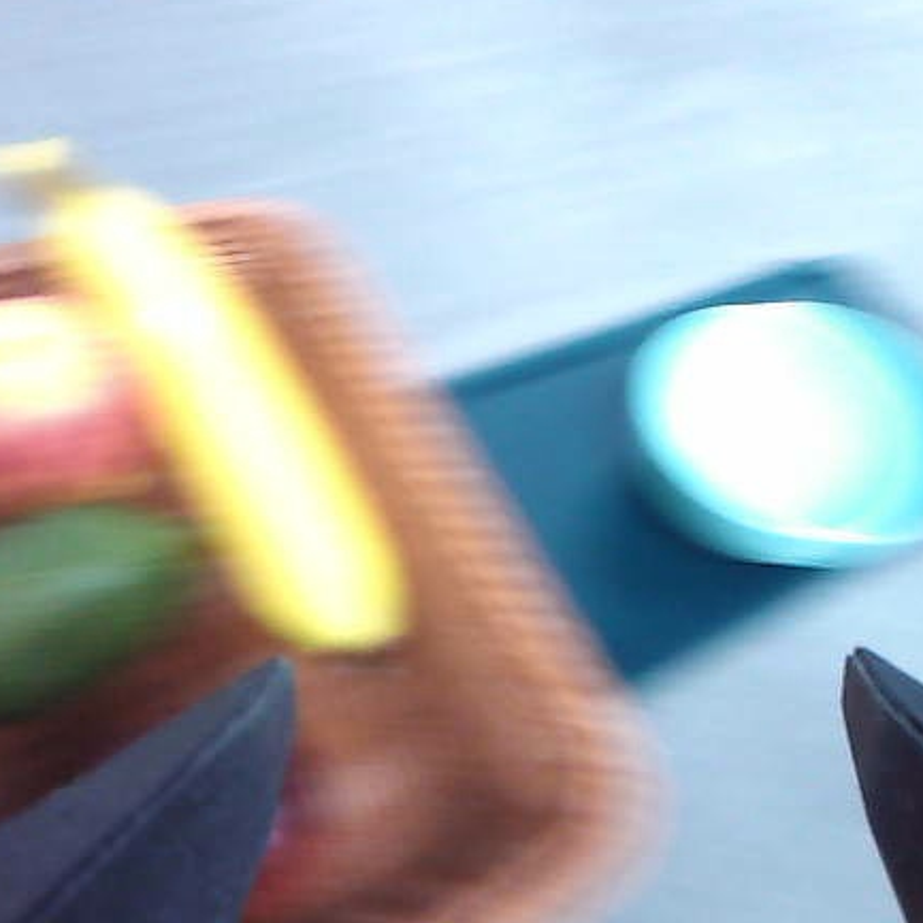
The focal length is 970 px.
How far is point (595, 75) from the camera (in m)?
0.604
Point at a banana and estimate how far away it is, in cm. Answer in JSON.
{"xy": [224, 427], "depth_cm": 33.2}
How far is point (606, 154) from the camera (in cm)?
55.9
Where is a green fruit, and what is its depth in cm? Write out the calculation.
Position in the image: (33, 610)
Edges: (9, 525), (90, 687)
Size in pixels = √((90 − 9)² + (687 − 525)²) = 181 px
Physical size ≈ 5.4 cm
Depth = focal length × physical size / size in pixels = 970 × 5.4 / 181 = 28.9 cm
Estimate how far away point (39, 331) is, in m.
0.310
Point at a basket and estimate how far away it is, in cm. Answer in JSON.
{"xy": [495, 642], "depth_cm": 30.7}
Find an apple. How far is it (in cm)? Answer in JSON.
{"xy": [15, 395], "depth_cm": 29.8}
